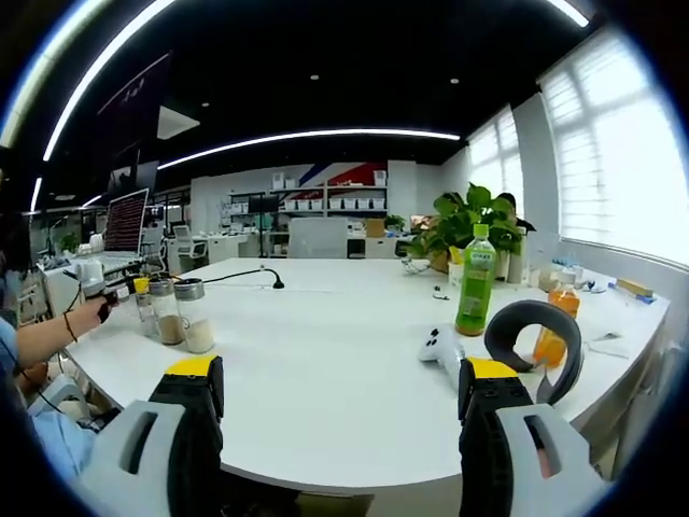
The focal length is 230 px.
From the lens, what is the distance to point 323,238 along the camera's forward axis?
1.720 meters

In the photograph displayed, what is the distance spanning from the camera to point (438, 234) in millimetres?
809

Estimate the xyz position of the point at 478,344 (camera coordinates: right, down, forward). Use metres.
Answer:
(0.253, 0.161, 0.348)

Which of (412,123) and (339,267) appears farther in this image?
(412,123)

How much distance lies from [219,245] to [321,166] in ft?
10.539

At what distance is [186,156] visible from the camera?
350.5 cm

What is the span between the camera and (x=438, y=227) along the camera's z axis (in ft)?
2.599

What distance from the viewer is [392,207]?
5242 millimetres

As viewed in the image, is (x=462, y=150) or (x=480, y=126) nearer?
(x=480, y=126)

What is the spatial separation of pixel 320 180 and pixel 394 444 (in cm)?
563.6

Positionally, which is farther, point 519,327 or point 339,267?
point 339,267

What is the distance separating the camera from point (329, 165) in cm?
532.0

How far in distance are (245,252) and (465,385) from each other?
4346 millimetres

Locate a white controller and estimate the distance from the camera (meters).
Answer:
(440,347), 0.290 meters

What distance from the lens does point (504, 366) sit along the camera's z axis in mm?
84

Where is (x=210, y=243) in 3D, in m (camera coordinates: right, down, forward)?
(-2.235, -0.235, 3.368)

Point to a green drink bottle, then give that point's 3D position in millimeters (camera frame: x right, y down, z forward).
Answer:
(475,280), at (244, 42, 367)

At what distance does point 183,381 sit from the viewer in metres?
0.068

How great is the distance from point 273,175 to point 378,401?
18.972ft
